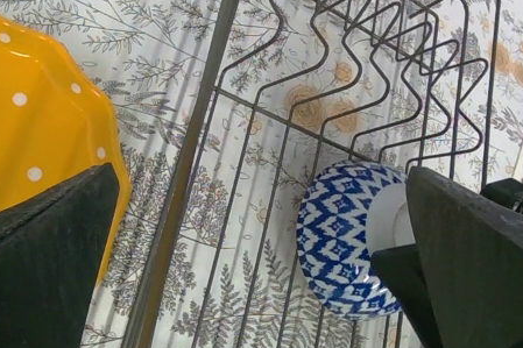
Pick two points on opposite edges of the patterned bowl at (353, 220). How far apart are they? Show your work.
Real span ≈ 10.7 cm
Edges: (355, 162), (355, 319)
Apparent span = 319 − 162 = 157 px
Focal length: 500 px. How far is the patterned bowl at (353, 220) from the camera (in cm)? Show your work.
Distance = focal length × real span / apparent span = 500 × 10.7 / 157 = 34.1 cm
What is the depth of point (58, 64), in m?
0.293
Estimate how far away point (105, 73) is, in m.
0.327
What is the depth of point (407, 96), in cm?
47.2
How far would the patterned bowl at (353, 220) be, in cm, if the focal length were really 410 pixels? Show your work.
Distance = focal length × real span / apparent span = 410 × 10.7 / 157 = 27.9 cm
